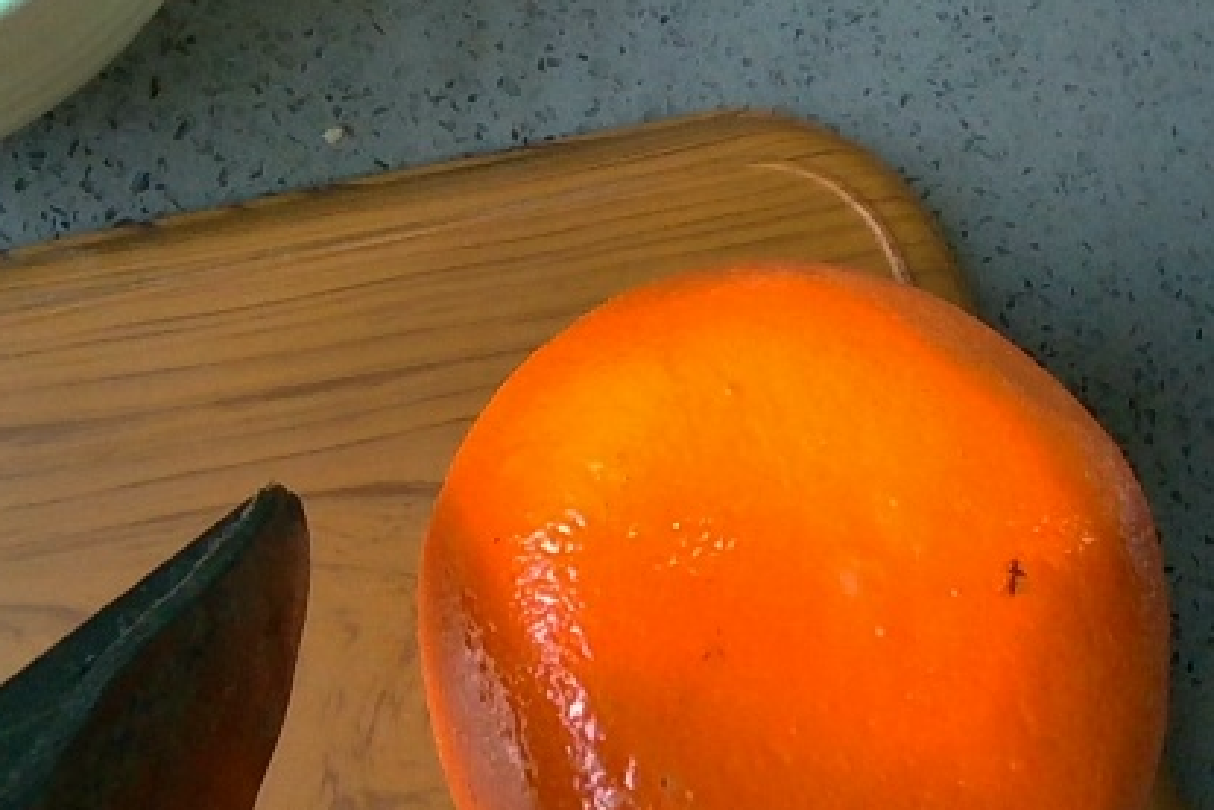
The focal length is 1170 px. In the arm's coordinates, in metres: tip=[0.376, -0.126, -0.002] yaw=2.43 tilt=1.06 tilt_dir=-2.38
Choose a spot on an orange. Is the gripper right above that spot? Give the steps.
Orange: at (794, 603)
Going straight down, the gripper lands at: (764, 531)
Offset right in the picture: about 0.000 m
Offset up in the picture: about -0.009 m
Picture right, in the arm's axes = (cos(yaw), sin(yaw)) = (cos(2.43), sin(2.43)) = (-0.757, 0.653)
Picture up, in the arm's axes = (-sin(yaw), cos(yaw)) = (-0.653, -0.757)
Move = offset right * picture right + offset up * picture up = 0.000 * (-0.757, 0.653) + (-0.009) * (-0.653, -0.757) = (0.006, 0.007) m
Target = tip + move = (0.376, -0.126) + (0.006, 0.007) = (0.382, -0.119) m
Distance to move = sqrt(0.006^2 + 0.007^2) = 0.009 m
Lined up (within 0.02 m)? 0.009 < 0.02, so yes
